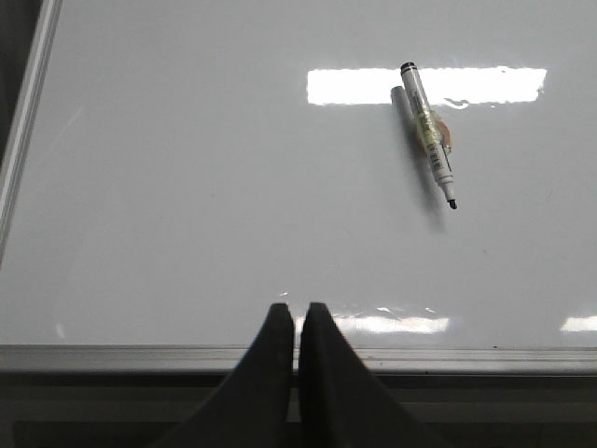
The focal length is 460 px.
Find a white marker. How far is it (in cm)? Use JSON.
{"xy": [427, 131], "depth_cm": 38.4}
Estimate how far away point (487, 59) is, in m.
0.445
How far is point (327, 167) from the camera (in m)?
0.395
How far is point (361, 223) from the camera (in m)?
0.380
